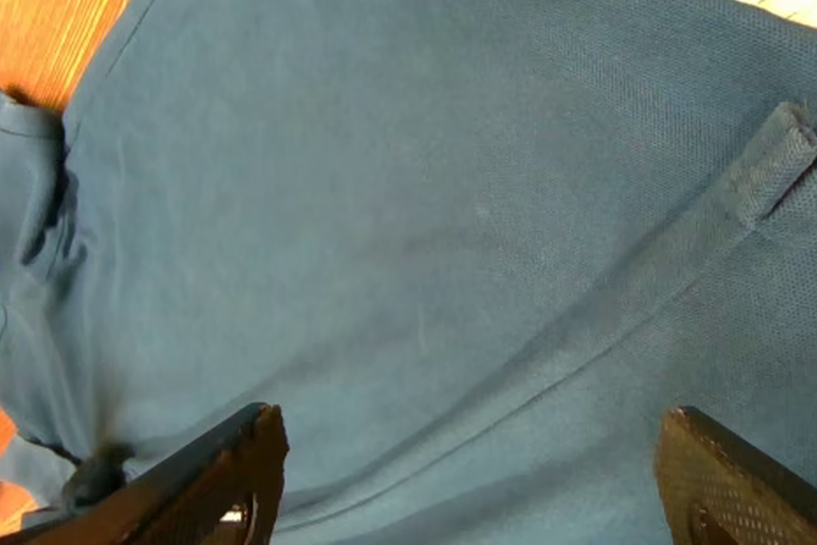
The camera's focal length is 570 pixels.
tcp to the cloth at (461, 194) along the approach axis, how far
Give it in meters.

The cloth at (461, 194): 0.137 m.

Find the left/right offset of the cloth at (461, 194) relative to the tips of the gripper. Give it in meters.

Maybe 0.004 m to the left.

